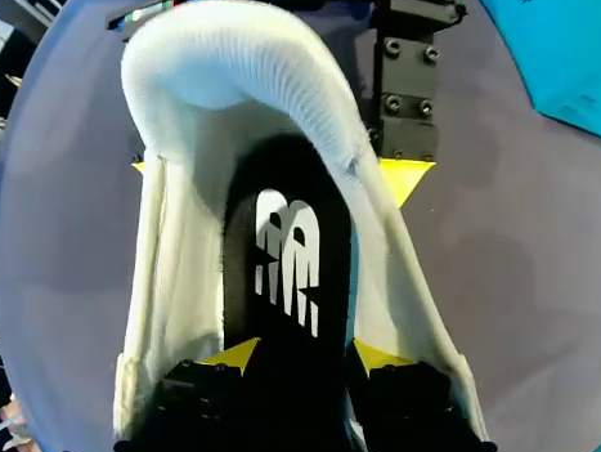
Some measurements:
Point (321, 34) and the black insole located at (287, 264): which is further from the camera? Answer: point (321, 34)
Tell me which of point (433, 138) and point (165, 121) is more distant from the lens. Answer: point (433, 138)
Work out how far point (433, 138) is from the black insole located at (287, 264). Answer: approximately 7.6 centimetres
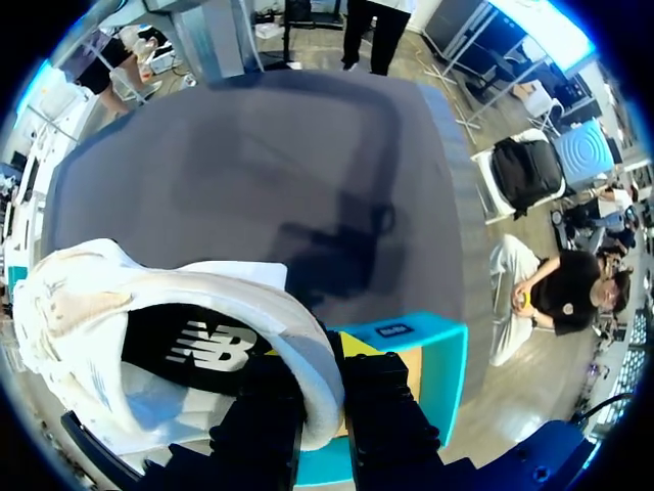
The box located at (440, 359) and point (237, 90): which is further from the camera? Answer: point (237, 90)
Tell me which of point (467, 286) and point (161, 229) is more distant from the lens. Answer: point (467, 286)
Work out how far the box located at (440, 359) is from point (280, 161). Answer: approximately 50.4 centimetres
